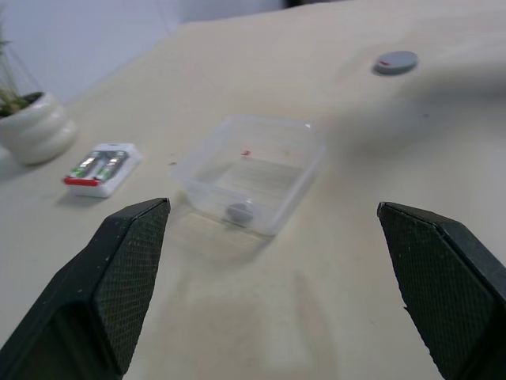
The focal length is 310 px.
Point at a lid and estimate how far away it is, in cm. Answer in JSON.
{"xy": [395, 62], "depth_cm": 39.8}
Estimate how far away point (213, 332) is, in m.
0.20
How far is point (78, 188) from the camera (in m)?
0.34
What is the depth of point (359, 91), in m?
0.38
